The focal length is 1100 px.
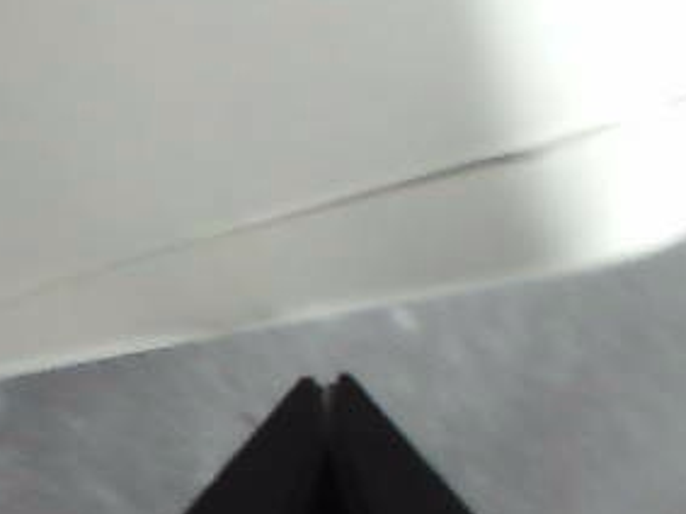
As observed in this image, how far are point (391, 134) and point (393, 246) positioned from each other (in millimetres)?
13

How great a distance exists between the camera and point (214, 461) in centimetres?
31.1

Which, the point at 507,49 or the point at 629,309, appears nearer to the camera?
the point at 507,49

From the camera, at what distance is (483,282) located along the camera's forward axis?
0.112 metres

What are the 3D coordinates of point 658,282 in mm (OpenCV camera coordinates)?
(135, 10, 478)

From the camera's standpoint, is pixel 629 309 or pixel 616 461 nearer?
pixel 616 461

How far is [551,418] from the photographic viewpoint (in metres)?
0.411

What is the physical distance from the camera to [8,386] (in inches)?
10.82

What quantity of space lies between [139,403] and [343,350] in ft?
0.248

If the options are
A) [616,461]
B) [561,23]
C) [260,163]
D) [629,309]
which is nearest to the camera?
[561,23]

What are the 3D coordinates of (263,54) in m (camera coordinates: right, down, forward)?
(-0.009, -0.022, 0.120)

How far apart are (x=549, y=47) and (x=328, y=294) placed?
1.68 inches

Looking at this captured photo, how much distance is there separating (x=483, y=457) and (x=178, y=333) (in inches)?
9.78

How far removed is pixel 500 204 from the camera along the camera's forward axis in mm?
106

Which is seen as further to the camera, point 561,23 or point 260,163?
point 260,163

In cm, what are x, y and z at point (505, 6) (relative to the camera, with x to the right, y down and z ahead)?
(1.5, -2.3, 9.9)

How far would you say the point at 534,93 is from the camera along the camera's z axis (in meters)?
0.100

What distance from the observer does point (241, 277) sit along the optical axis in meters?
0.138

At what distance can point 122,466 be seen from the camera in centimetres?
29.2

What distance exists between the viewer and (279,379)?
1.089ft

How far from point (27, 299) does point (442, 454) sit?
22.1 centimetres

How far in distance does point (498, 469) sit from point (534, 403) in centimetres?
3.2

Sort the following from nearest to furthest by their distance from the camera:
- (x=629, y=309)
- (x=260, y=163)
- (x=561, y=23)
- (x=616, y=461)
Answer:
(x=561, y=23) → (x=260, y=163) → (x=616, y=461) → (x=629, y=309)
